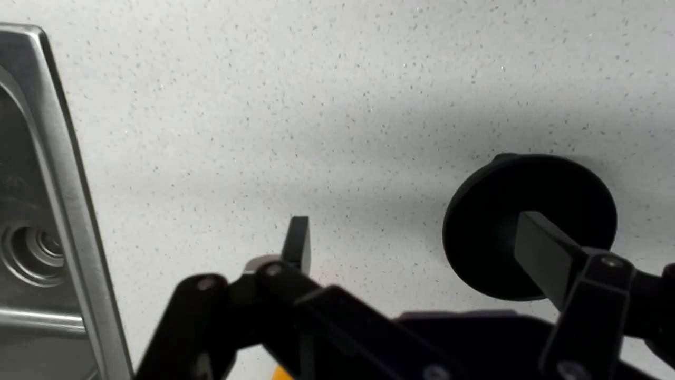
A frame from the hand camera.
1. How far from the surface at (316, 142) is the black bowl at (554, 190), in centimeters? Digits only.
20.1
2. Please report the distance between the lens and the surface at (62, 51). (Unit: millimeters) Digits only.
333
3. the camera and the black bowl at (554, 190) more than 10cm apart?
Yes.
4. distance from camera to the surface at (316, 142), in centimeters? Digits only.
34.0
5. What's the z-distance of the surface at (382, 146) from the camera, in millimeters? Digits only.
335
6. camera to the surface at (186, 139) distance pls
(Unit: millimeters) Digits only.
350
